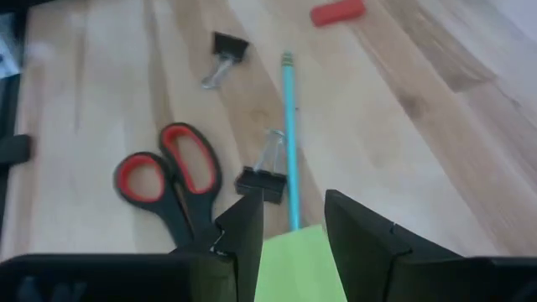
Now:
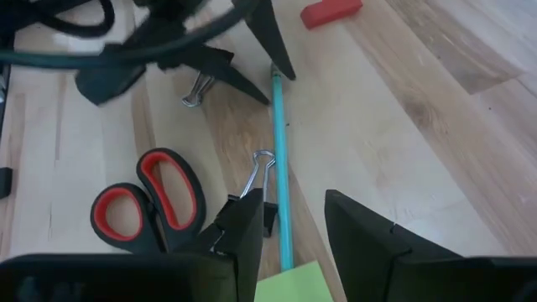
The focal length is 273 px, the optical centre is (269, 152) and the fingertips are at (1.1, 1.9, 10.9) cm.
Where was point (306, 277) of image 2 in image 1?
[311, 236]
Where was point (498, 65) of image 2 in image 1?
[478, 69]
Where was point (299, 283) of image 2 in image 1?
[305, 241]
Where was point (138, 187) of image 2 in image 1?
[158, 156]
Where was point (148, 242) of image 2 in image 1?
[170, 203]
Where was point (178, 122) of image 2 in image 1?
[195, 101]
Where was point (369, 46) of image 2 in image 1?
[370, 46]
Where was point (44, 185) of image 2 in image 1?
[64, 152]
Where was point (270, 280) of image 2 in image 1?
[278, 239]
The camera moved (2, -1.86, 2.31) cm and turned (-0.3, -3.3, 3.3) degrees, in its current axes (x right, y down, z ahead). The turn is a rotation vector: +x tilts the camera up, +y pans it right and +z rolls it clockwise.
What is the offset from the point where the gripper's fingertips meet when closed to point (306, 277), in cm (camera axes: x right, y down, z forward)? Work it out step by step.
In image 1: (311, 236)
Lens distortion: small
Corrected for the turn = (311, 236) rotated by (0.3, 3.3, -3.3) degrees = (332, 232)
Shift in y = 232 - 277 = -45 px
Pixels from centre = 232 - 152 = 80 px
Depth = (focal length * move down - pixels from centre * move ahead) / shift = (273 * (-1.86) - 80 * 2.31) / (-45) = (-507.78 - 184.8) / (-45) = -692.58 / (-45) = 15.4 cm
Right of the camera = (x - centre x) * depth / focal length = (306 - 269) * 15.4 / 273 = 2.1 cm
Down from the camera = (y - centre y) * depth / focal length = (277 - 152) * 15.4 / 273 = 7.1 cm
Offset = (right, down, depth) - fingertips = (2.1, 7.1, 15.4) - (1.1, 1.9, 10.9) = (1.0, 5.2, 4.5) cm
Would the fingertips close on that exact spot? no
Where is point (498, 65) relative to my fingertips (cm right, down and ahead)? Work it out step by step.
In image 1: (478, 69)
Lens distortion: small
Corrected for the turn = (478, 69) rotated by (0.3, 3.3, -3.3) degrees = (499, 51)
Shift in y = 51 - 65 = -14 px
Pixels from centre = 51 - 152 = -101 px
Depth = (focal length * move down - pixels from centre * move ahead) / shift = (273 * (-1.86) - (-101) * 2.31) / (-14) = (-507.78 - (-233.31)) / (-14) = -274.47 / (-14) = 19.6 cm
Right of the camera: about 16.7 cm
Down from the camera: about -6.4 cm
Offset = (right, down, depth) - fingertips = (16.7, -6.4, 19.6) - (1.1, 1.9, 10.9) = (15.6, -8.3, 8.7) cm
Would the fingertips close on that exact spot? no
